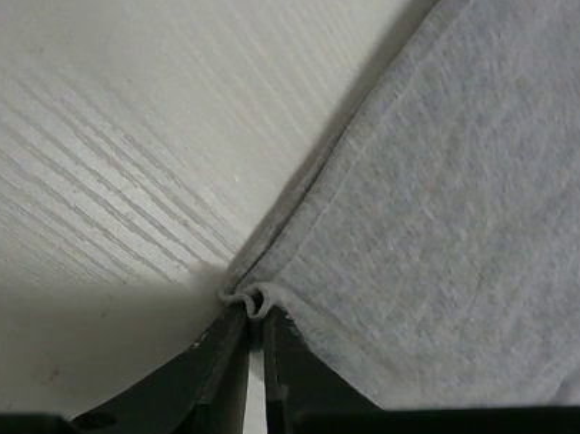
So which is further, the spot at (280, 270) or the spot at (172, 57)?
spot at (280, 270)
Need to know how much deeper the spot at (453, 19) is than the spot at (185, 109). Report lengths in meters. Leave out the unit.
0.057
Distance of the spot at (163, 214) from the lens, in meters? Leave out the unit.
0.134
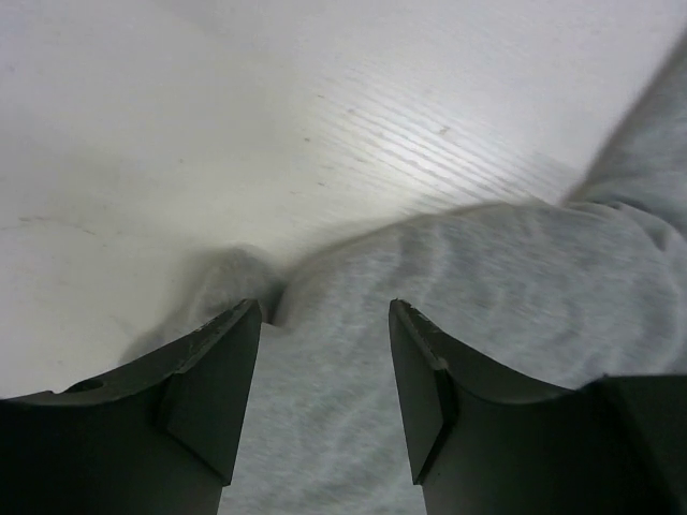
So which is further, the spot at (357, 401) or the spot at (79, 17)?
spot at (357, 401)
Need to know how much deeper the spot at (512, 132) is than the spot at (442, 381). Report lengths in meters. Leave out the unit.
0.165
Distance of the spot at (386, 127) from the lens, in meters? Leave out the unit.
0.232
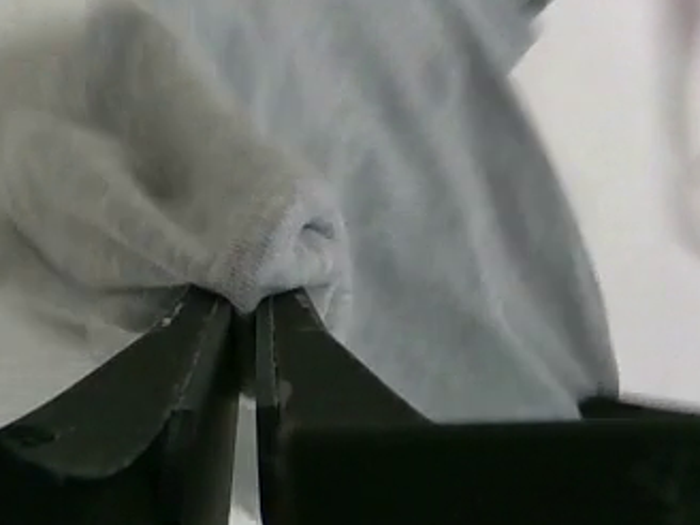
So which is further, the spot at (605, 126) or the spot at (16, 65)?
spot at (605, 126)
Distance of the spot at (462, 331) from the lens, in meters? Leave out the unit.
0.412
